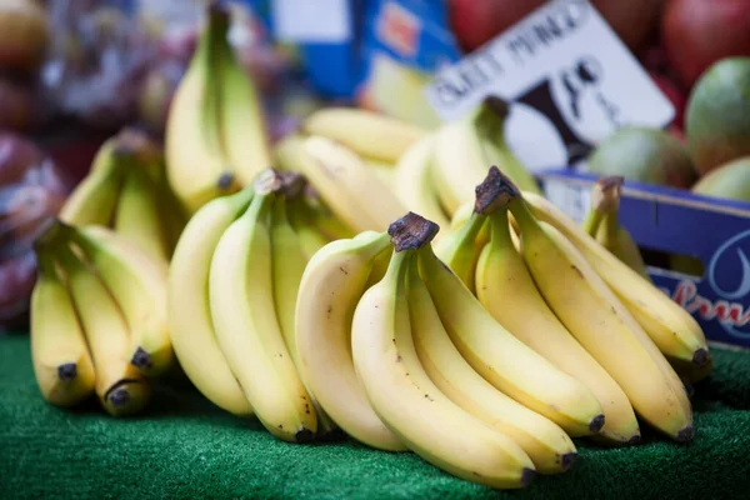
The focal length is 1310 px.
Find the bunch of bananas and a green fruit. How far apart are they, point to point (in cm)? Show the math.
Bunch of bananas: pixel (249, 301), depth: about 89.0 cm
Green fruit: pixel (644, 158), depth: about 112.3 cm
Gap across the image: about 33.7 cm
Depth gap = 112.3 - 89.0 = 23.3 cm
Straight-line distance = sqrt(gap across the image^2 + depth gap^2) = sqrt(33.7^2 + 23.3^2) = 41.0 cm
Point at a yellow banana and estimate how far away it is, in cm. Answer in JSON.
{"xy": [538, 316], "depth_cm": 85.6}
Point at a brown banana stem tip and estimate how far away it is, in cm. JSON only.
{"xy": [411, 231], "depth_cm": 80.9}
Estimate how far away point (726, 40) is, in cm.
124.7
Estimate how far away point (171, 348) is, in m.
0.94
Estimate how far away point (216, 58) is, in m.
1.21
